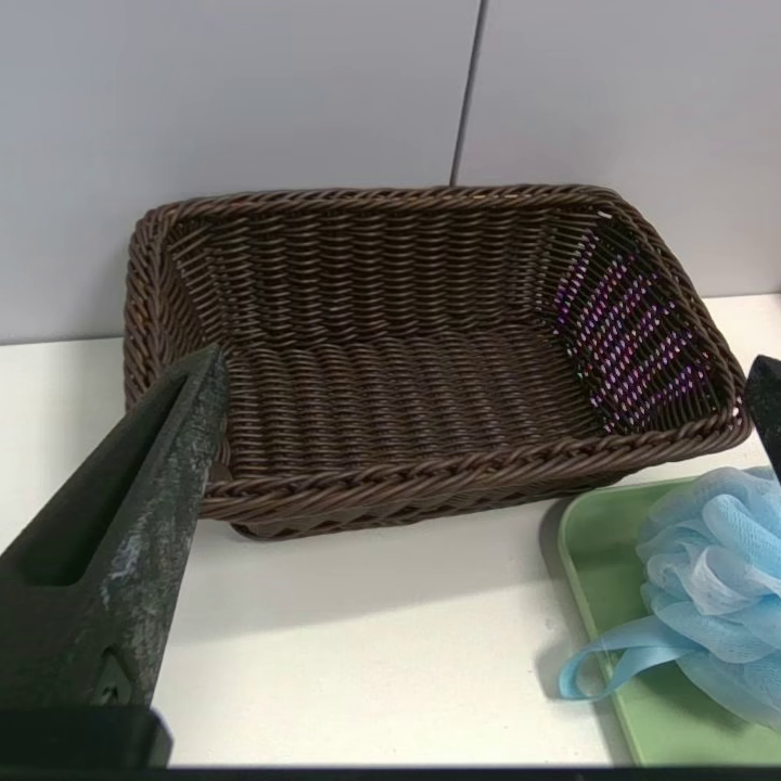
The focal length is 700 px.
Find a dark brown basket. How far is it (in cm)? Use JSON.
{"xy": [482, 361], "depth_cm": 46.2}
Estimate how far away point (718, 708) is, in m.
0.34
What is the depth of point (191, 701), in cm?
31.8
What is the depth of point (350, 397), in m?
0.43
